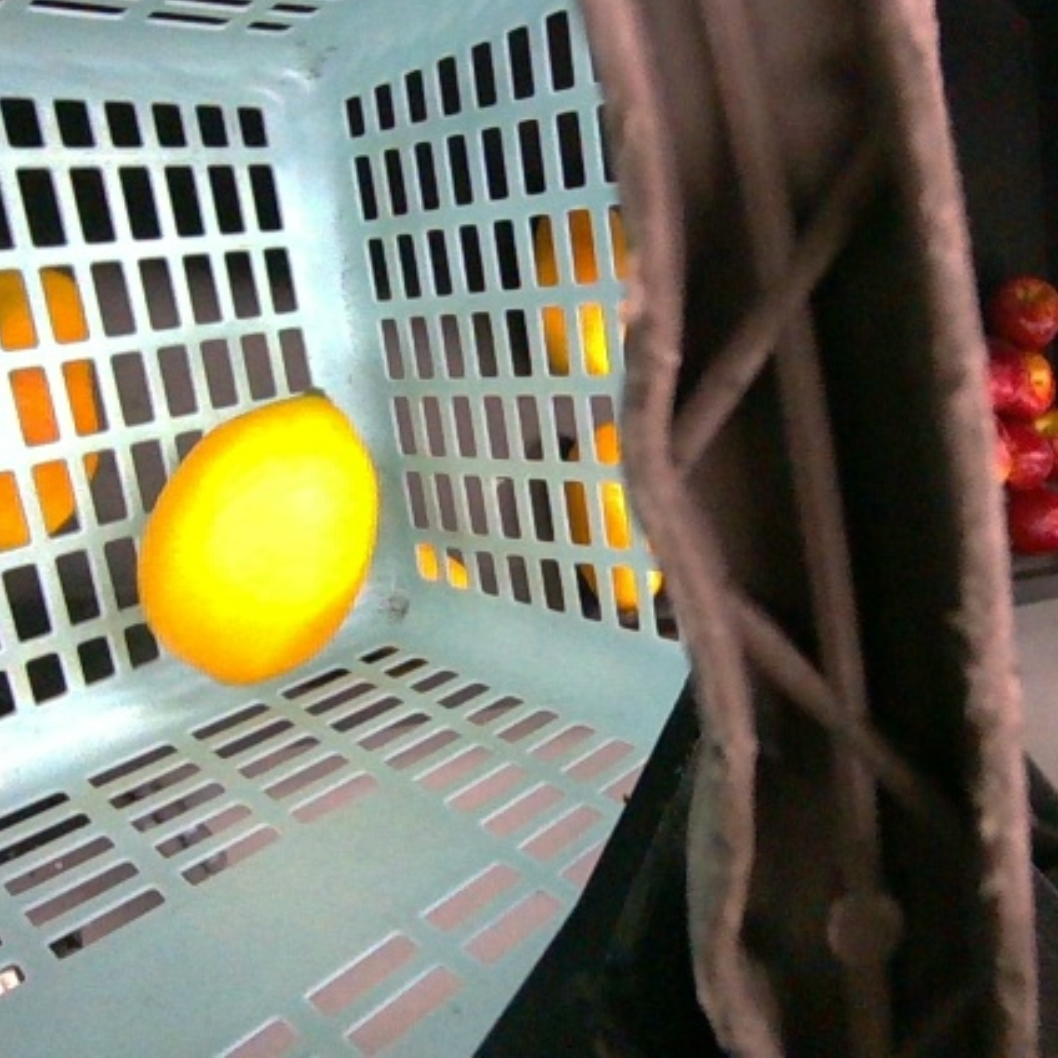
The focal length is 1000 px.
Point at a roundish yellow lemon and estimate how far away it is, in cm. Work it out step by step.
Location: (258, 537)
Edge pixels: (184, 663), (343, 412)
Apparent span = sqrt((343 - 184)**2 + (663 - 412)**2) = 297 px
True span ~ 8.4 cm
Depth = focal length * true span / apparent span = 1000 * 8.4 / 297 = 28.3 cm
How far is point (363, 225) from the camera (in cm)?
33.2
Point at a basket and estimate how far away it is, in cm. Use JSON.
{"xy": [178, 837], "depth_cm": 26.4}
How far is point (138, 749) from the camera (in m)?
0.295
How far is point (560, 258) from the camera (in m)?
0.281
